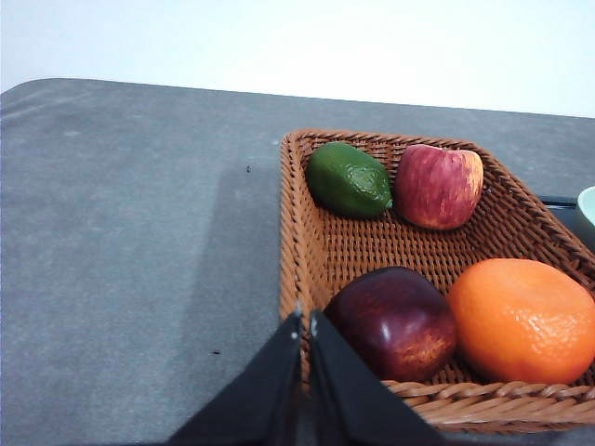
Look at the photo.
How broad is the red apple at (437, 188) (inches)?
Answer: It measures about 2.7 in.
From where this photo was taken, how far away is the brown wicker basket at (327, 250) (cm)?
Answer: Roughly 33.3 cm from the viewpoint.
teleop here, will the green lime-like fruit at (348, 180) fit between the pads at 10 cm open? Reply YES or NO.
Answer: YES
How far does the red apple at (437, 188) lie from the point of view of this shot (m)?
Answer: The red apple at (437, 188) sits about 0.332 m away.
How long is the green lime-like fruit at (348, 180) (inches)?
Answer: Around 3.2 in long.
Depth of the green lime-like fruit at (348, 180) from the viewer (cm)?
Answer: Its depth is about 34.6 cm.
